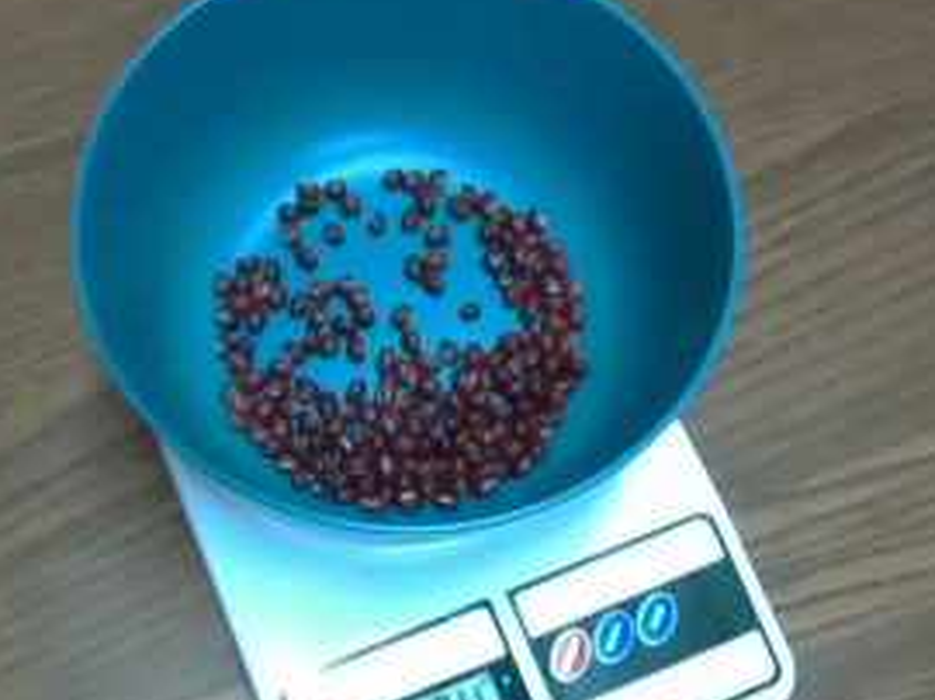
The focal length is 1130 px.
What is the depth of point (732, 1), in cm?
42.3
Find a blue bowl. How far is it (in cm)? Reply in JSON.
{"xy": [178, 209], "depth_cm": 32.3}
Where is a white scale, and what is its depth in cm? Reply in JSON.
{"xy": [625, 635], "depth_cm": 33.5}
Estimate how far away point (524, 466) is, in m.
0.326
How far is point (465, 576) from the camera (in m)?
0.335
